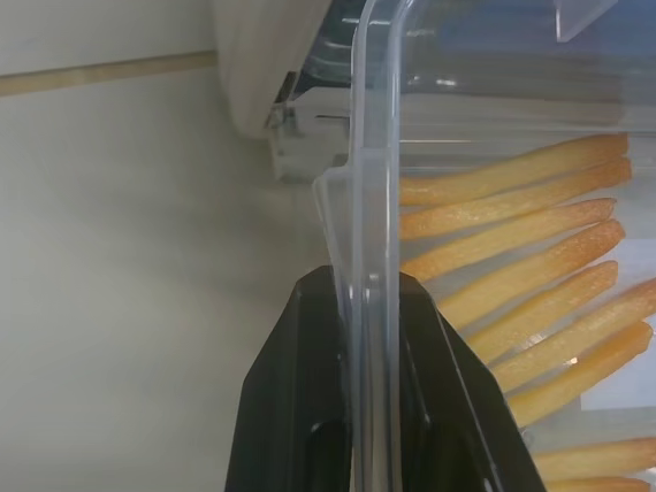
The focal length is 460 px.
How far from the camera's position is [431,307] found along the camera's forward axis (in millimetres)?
74

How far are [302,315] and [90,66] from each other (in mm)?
163

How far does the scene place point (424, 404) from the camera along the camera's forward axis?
0.062 meters

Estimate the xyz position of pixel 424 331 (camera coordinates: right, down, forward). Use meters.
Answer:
(0.015, 0.013, 0.070)

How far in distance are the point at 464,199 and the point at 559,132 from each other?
4.2 centimetres

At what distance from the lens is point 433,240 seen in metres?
0.121

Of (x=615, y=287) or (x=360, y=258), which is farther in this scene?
(x=615, y=287)

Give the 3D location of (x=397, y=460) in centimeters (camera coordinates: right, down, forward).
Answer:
(1.0, 3.2, 6.7)

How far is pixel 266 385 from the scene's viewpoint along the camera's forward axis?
6.3cm

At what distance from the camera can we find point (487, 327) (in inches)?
4.71

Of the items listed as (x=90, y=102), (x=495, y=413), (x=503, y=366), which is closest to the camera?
(x=495, y=413)

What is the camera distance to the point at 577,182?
0.133 meters

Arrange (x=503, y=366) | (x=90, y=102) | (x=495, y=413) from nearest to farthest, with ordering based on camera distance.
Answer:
1. (x=495, y=413)
2. (x=503, y=366)
3. (x=90, y=102)

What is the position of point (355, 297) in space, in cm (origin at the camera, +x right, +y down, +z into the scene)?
(0.4, 0.8, 7.4)

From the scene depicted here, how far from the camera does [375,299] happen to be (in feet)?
0.244

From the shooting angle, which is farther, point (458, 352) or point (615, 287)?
point (615, 287)

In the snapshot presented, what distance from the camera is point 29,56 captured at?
0.172 metres

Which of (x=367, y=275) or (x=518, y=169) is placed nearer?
(x=367, y=275)

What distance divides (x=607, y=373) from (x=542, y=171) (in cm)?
6.0

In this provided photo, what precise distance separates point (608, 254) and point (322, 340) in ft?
0.342

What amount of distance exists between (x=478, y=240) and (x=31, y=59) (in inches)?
7.01

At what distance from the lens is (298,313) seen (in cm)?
7.0

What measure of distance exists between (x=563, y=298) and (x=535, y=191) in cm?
3.1
